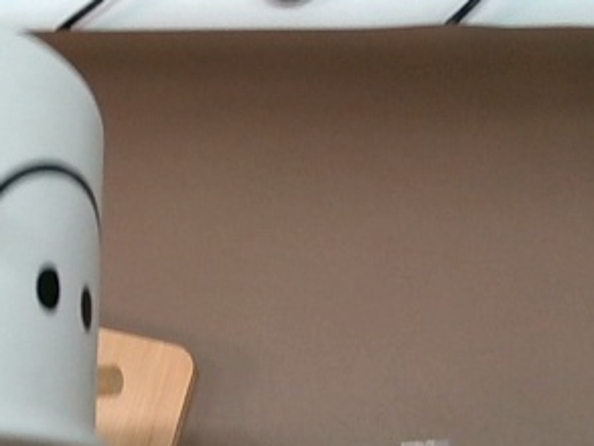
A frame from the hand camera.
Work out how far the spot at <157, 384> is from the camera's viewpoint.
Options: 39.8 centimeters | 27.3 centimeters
39.8 centimeters
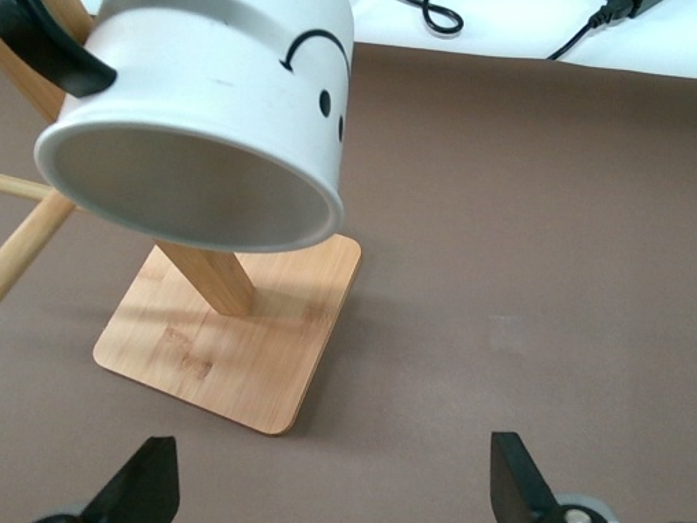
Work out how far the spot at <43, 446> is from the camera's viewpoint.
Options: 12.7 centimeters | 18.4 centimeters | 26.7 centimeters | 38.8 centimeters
38.8 centimeters
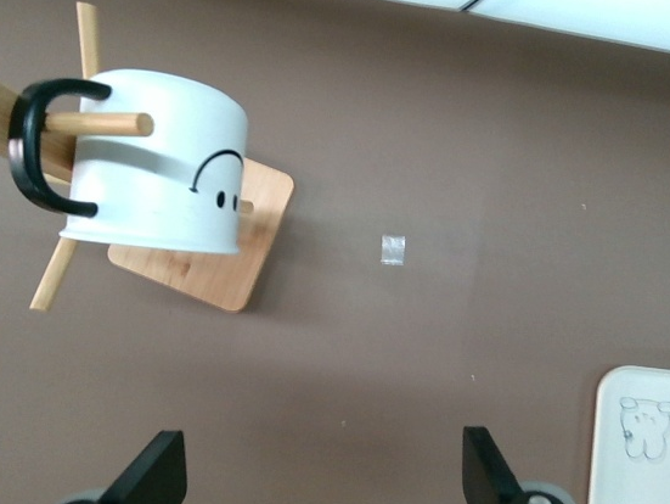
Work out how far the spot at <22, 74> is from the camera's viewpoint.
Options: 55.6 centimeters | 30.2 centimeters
55.6 centimeters
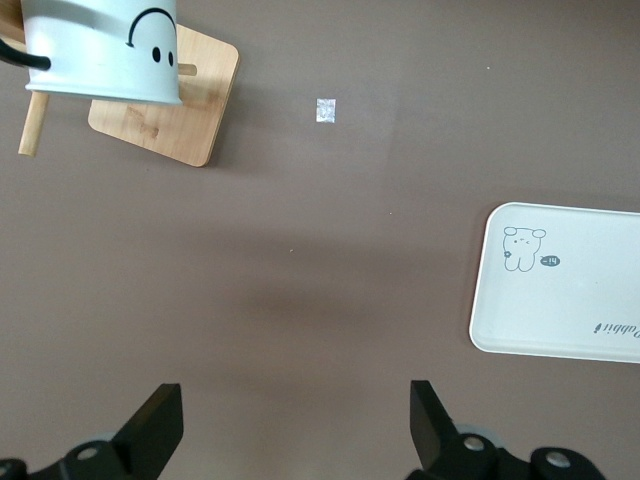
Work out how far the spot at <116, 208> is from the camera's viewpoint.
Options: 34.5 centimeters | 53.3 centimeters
53.3 centimeters
